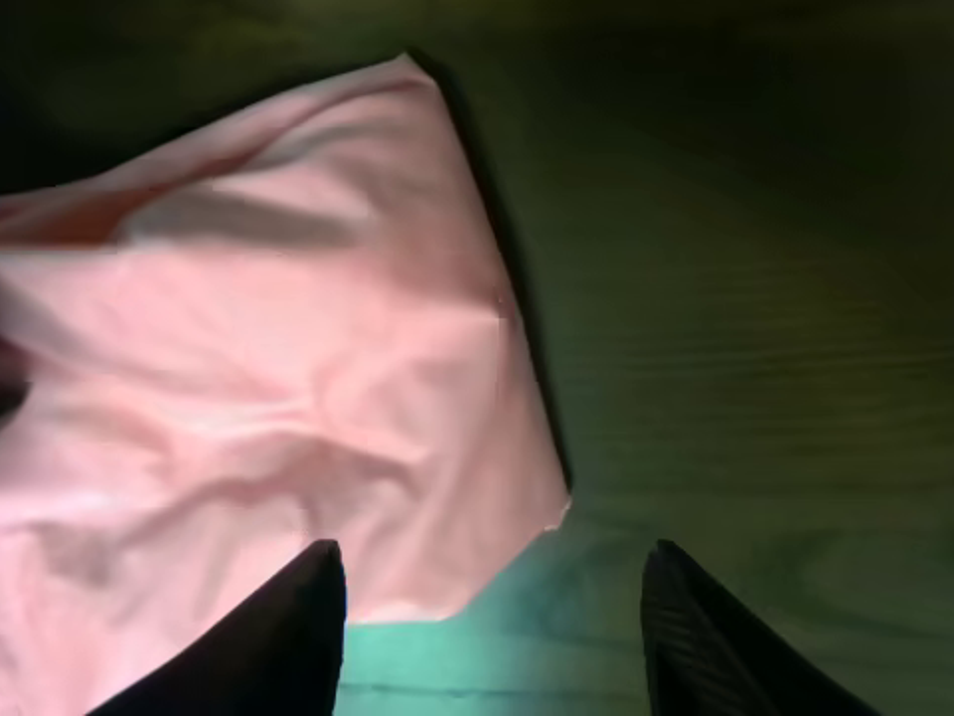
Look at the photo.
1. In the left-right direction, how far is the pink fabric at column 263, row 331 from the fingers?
About 2.9 inches left, I think.
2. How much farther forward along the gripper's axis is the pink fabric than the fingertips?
Around 4.6 inches to go.
